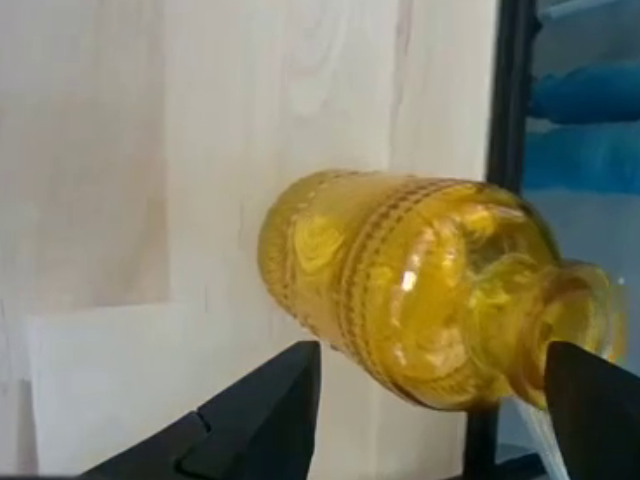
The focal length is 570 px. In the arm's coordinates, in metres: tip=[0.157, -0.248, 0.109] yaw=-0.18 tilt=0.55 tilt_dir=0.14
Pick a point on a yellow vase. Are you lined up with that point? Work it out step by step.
Yellow vase: pixel (411, 265)
Going straight down, the gripper lands at: (362, 326)
Gap right in the picture ≈ 0.009 m
Gap up in the picture ≈ 0.016 m
Picture right, in the arm's axes = (cos(yaw), sin(yaw)) = (cos(-0.18), sin(-0.18)) = (0.984, -0.179)
Picture up, in the arm's axes = (-sin(yaw), cos(yaw)) = (0.179, 0.984)
Move = gap right × picture right + gap up × picture up = 0.009 × (0.984, -0.179) + 0.016 × (0.179, 0.984) = (0.012, 0.014) m
New position = tip + move = (0.157, -0.248) + (0.012, 0.014) = (0.169, -0.234) m
Length of the move = √(0.012² + 0.014²) = 0.018 m
Lined up (within 0.02 m)? 0.018 < 0.02, so yes
